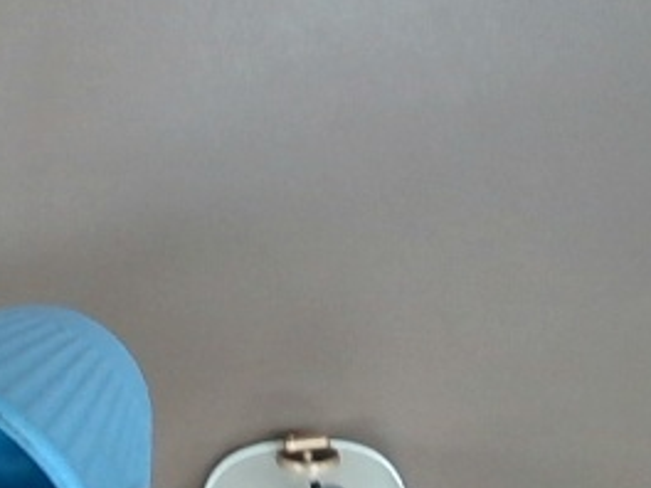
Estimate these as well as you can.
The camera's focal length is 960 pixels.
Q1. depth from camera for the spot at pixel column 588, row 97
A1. About 63.5 centimetres.

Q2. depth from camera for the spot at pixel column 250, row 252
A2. About 62.7 centimetres.

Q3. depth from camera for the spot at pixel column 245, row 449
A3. About 63.9 centimetres.

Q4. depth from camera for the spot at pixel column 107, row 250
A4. About 61.5 centimetres.

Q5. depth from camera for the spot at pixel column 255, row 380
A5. About 64.2 centimetres.

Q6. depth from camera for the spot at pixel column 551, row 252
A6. About 65.0 centimetres.

